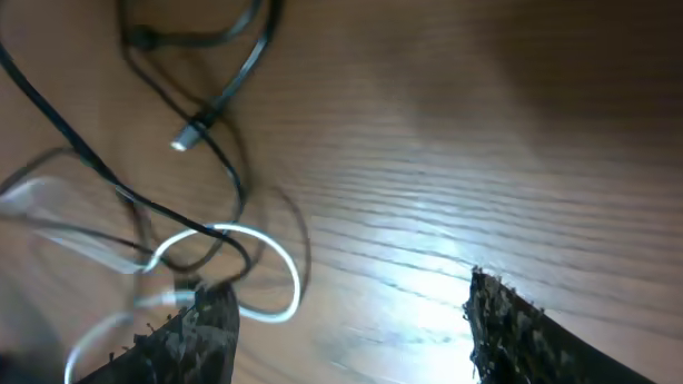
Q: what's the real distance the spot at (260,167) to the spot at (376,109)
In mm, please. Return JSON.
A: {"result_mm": 73}
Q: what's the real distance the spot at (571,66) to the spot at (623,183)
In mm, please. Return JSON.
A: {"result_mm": 45}
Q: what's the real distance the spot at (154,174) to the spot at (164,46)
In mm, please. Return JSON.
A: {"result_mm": 80}
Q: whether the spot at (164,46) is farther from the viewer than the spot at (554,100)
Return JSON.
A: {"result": true}
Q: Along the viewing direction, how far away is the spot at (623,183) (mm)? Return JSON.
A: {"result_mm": 126}
